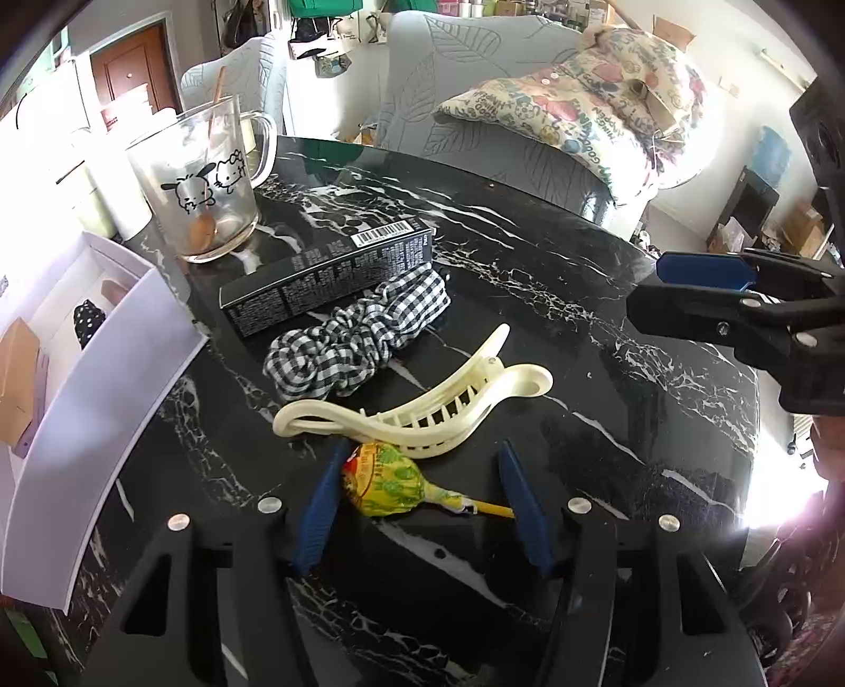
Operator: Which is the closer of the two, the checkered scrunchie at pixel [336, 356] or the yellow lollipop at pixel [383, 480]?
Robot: the yellow lollipop
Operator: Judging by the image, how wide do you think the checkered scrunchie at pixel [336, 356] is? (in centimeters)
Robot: around 3.0 cm
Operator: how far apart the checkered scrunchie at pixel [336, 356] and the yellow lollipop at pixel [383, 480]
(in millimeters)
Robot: around 49 mm
